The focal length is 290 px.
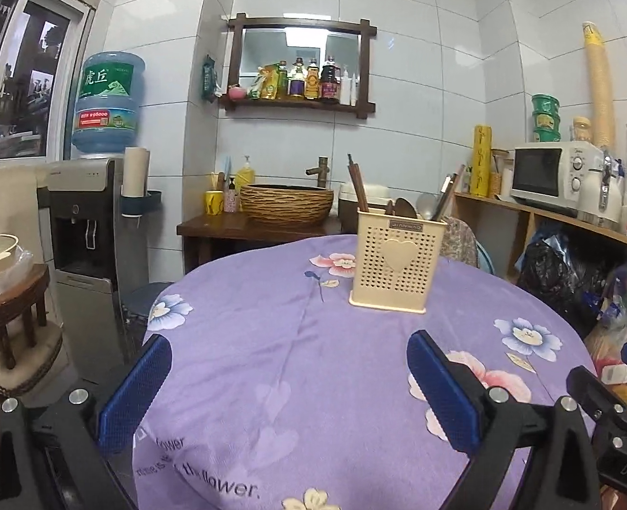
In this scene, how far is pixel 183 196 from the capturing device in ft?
3.38

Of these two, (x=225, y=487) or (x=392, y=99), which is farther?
(x=392, y=99)

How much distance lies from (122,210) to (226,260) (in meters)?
0.50

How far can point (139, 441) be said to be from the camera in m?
0.17

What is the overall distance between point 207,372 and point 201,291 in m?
0.21

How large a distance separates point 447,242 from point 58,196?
143.0cm

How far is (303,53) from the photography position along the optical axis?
4.027ft

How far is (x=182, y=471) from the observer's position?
6.41 inches

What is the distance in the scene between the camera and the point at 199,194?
1.19 metres

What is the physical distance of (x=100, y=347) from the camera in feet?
2.82

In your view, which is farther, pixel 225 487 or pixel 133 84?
pixel 133 84

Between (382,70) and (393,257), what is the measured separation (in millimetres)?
1283

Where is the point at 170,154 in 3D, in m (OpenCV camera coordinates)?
(-0.541, -0.386, 0.964)

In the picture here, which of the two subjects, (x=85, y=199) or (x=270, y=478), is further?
(x=85, y=199)

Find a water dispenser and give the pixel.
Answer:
(85, 227)

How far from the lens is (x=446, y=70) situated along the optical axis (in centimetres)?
125.2

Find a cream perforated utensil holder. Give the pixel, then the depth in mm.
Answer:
(393, 260), 438 mm

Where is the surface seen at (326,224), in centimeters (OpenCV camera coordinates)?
(5.4, -11.9, 114.6)

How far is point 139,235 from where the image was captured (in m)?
0.97

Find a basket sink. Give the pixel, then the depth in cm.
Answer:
(287,204), 101.0 cm
